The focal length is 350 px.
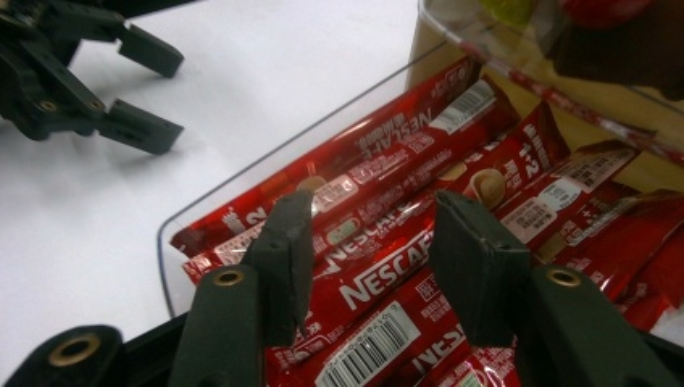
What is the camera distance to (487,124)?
14.6 cm

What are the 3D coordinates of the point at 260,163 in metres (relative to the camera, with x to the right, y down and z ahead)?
(-0.051, -0.019, 0.223)

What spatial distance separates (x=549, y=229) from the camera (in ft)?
0.371

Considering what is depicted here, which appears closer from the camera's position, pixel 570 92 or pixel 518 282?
pixel 518 282

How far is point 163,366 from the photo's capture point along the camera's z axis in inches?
2.40

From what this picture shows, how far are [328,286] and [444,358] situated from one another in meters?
0.039

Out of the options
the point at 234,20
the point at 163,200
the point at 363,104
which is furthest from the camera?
the point at 234,20

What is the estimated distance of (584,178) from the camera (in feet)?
0.397

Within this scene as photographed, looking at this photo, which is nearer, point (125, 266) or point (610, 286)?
point (610, 286)

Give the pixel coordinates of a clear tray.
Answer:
(270, 157)

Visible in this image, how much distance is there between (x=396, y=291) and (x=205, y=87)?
0.234 meters

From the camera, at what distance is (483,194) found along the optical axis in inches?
5.05

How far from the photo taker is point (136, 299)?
0.165 meters

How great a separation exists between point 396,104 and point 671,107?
8.4 centimetres

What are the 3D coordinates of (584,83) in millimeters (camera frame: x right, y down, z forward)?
(65, -30, 93)

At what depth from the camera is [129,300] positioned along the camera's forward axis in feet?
0.537

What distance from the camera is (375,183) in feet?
0.433

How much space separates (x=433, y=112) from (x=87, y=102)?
17.3 centimetres
